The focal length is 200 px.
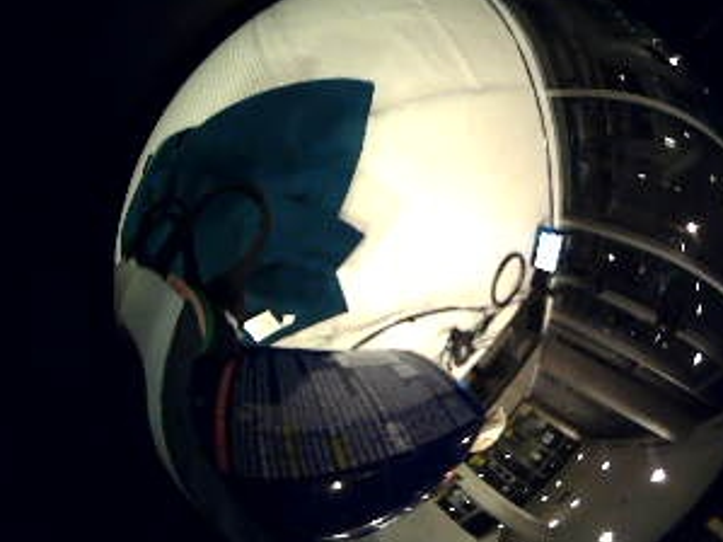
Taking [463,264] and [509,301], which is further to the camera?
[509,301]

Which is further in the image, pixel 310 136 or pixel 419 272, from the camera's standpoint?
pixel 419 272

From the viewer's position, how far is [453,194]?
0.259m

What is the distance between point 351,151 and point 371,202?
0.067 metres

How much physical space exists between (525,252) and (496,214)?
8.11 inches

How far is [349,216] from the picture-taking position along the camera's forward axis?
0.760ft

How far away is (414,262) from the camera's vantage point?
28.2 cm

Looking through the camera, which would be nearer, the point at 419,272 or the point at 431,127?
the point at 431,127

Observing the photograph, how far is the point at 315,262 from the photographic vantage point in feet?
0.743

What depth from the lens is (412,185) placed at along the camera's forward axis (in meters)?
0.238

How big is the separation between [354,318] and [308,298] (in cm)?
7.8

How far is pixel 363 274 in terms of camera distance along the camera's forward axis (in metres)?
0.263

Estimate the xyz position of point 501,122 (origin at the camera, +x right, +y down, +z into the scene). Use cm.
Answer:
(22.7, -28.4, 22.8)

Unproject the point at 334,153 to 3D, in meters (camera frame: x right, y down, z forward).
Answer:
(-0.036, -0.119, 0.185)

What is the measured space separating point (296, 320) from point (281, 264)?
73 mm

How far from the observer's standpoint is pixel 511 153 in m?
0.261

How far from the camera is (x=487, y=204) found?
287 millimetres

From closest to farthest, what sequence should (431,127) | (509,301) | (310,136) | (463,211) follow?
(310,136) < (431,127) < (463,211) < (509,301)

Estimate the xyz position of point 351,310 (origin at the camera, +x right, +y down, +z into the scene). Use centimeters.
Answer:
(-1.5, 5.5, 27.6)

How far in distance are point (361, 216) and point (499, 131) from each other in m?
0.298

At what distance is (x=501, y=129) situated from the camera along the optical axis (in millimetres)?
234

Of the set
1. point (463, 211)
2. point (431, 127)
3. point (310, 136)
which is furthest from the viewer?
point (463, 211)

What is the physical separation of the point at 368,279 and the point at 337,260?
0.183 ft
